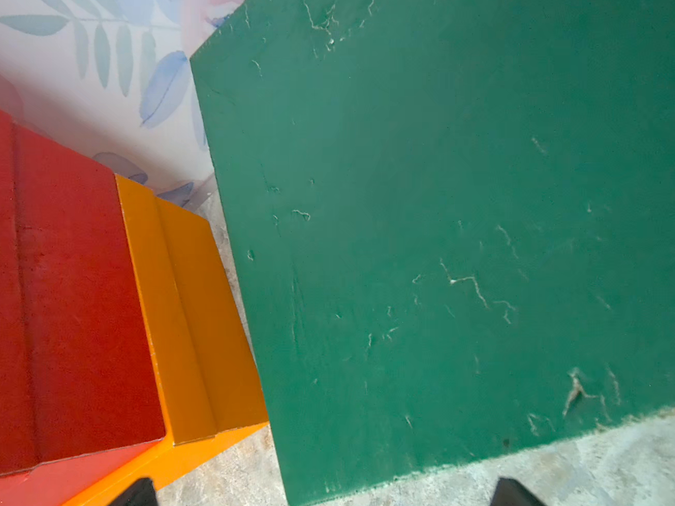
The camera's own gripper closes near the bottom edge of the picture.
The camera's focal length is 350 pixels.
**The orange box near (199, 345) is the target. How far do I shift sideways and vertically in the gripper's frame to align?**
Left by 12.2 centimeters, down by 8.4 centimeters.

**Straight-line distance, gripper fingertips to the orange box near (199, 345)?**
24.6 centimeters.

